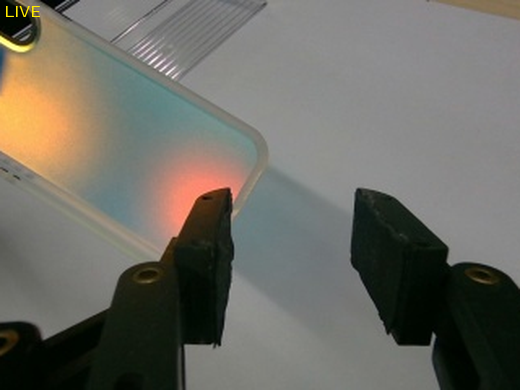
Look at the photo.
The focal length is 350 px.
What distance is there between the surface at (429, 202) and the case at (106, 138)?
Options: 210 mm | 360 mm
210 mm
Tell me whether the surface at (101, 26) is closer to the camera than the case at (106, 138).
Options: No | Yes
No
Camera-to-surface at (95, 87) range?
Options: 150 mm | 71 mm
150 mm
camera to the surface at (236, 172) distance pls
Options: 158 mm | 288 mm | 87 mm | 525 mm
158 mm
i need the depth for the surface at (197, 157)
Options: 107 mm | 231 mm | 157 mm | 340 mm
157 mm
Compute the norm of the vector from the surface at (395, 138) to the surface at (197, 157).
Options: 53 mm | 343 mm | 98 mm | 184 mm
184 mm
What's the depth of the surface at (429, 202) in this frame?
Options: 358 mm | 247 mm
247 mm
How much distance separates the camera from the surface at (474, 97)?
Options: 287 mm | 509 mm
287 mm
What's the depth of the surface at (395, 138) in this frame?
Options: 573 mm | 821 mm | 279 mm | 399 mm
279 mm
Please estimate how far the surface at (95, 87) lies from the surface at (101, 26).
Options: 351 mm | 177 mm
351 mm
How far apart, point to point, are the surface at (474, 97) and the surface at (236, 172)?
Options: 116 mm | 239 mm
239 mm
